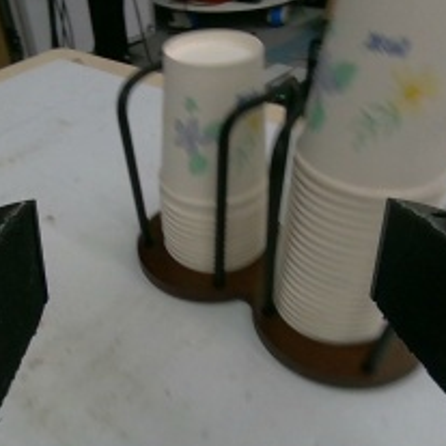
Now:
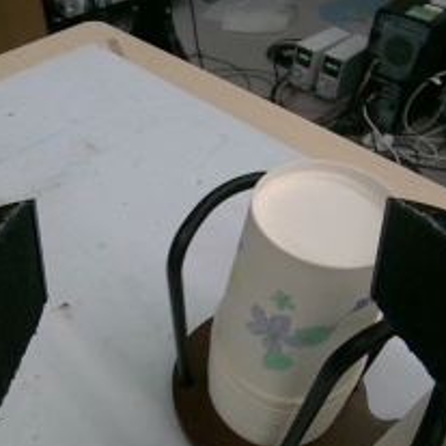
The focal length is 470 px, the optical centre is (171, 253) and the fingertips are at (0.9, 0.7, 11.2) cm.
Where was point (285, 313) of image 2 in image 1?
[194, 116]
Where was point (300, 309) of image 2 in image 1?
[204, 106]
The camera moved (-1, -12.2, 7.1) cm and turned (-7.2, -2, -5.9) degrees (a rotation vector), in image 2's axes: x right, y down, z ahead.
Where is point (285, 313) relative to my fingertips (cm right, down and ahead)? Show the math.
In image 1: (194, 116)
Lens distortion: small
With the camera's turn undone = (194, 116) rotated by (7.2, 2, 5.9) degrees = (230, 53)
Parallax in y = 53 − 313 = -260 px
Pixels from centre = 53 − 253 = -200 px
Depth = (focal length × move down − pixels from centre × move ahead) / parallax = (470 × (-12.2) − (-200) × 7.1) / (-260) = (-5734 − (-1420)) / (-260) = -4314 / (-260) = 16.6 cm
Right of the camera = (x − centre x) × depth / focal length = (285 − 171) × 16.6 / 470 = 4.0 cm
Down from the camera = (y − centre y) × depth / focal length = (313 − 253) × 16.6 / 470 = 2.1 cm
From the fingertips = (right, down, depth) − fingertips = (4.0, 2.1, 16.6) − (0.9, 0.7, 11.2) = (3.1, 1.4, 5.4) cm
Between the fingers? no
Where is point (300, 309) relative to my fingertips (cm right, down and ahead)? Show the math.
In image 1: (204, 106)
Lens distortion: small
With the camera's turn undone = (204, 106) rotated by (7.2, 2, 5.9) degrees = (241, 43)
Parallax in y = 43 − 309 = -266 px
Pixels from centre = 43 − 253 = -210 px
Depth = (focal length × move down − pixels from centre × move ahead) / parallax = (470 × (-12.2) − (-210) × 7.1) / (-266) = (-5734 − (-1491)) / (-266) = -4243 / (-266) = 16.0 cm
Right of the camera = (x − centre x) × depth / focal length = (300 − 171) × 16.0 / 470 = 4.4 cm
Down from the camera = (y − centre y) × depth / focal length = (309 − 253) × 16.0 / 470 = 1.9 cm
From the fingertips = (right, down, depth) − fingertips = (4.4, 1.9, 16.0) − (0.9, 0.7, 11.2) = (3.5, 1.2, 4.8) cm
Between the fingers? no
